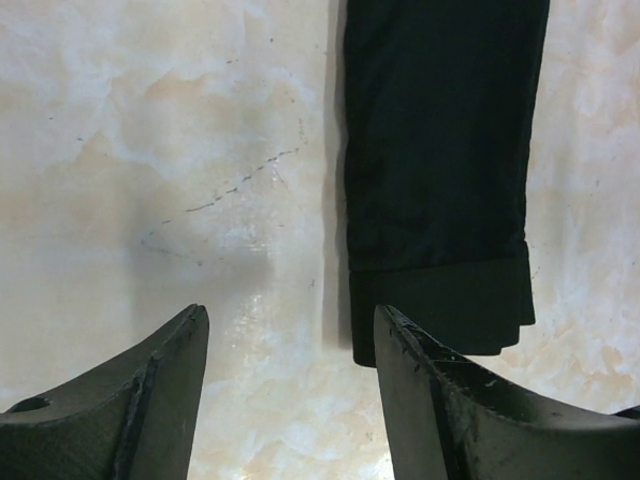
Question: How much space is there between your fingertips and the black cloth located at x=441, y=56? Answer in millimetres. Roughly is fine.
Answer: 118 millimetres, roughly.

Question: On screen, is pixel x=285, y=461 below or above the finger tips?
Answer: Pixel x=285, y=461 appears below the finger tips in the photo.

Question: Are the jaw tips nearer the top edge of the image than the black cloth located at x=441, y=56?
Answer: No.

